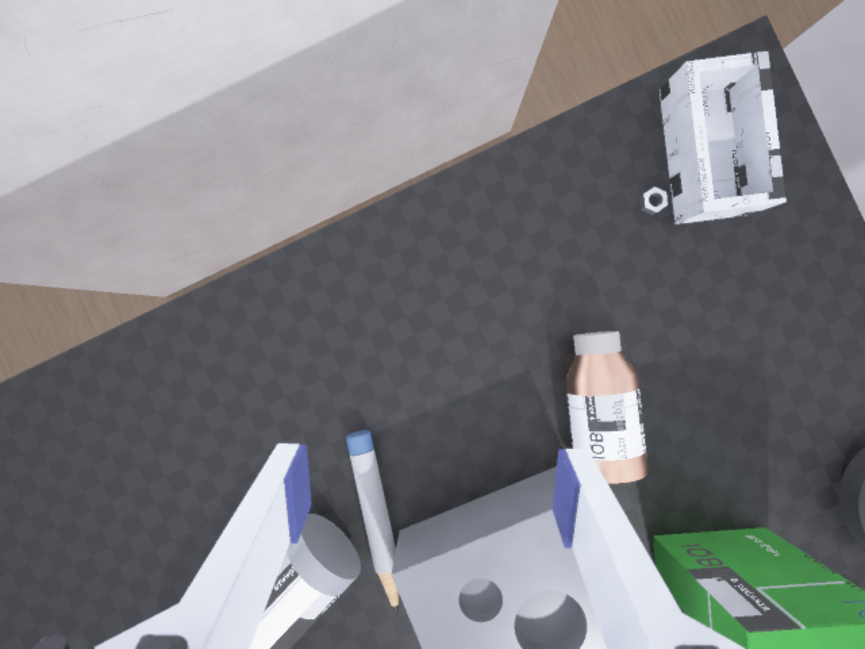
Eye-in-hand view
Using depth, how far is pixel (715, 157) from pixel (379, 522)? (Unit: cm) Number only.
35.5
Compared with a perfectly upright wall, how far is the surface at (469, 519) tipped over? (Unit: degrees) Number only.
0
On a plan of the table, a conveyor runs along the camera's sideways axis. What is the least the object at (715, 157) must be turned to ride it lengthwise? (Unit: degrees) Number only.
83
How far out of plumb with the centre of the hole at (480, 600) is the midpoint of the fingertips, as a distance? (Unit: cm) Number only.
13.4
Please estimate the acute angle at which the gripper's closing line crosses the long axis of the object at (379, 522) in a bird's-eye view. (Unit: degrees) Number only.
77
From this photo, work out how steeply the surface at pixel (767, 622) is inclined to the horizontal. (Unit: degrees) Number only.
89
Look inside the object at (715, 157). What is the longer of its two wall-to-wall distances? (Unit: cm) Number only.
8.4
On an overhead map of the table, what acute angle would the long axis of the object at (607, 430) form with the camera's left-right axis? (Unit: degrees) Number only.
84
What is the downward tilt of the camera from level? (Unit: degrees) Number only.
89
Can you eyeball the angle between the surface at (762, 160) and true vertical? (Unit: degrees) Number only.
2
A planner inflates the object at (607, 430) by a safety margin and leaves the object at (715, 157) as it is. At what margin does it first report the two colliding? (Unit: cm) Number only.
9.3
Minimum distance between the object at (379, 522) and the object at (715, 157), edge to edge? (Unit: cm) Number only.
27.0
